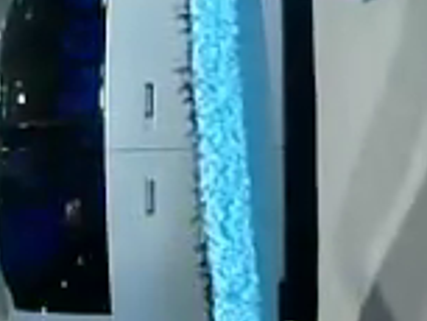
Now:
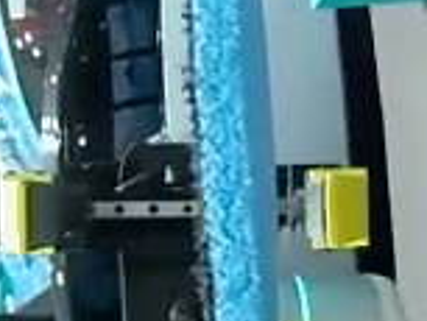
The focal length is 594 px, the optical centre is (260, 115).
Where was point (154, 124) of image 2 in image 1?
[93, 87]
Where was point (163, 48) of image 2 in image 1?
[107, 13]
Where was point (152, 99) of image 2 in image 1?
[92, 62]
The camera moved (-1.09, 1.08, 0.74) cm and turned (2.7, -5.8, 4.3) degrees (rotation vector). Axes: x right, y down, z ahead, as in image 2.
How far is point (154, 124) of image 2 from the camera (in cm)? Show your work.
Same point in image 1: (93, 87)
Lens distortion: too large to triangulate
Estimated depth: about 283.5 cm
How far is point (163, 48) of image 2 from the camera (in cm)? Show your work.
Same point in image 1: (107, 13)
Lens distortion: too large to triangulate
Estimated depth: about 273.7 cm
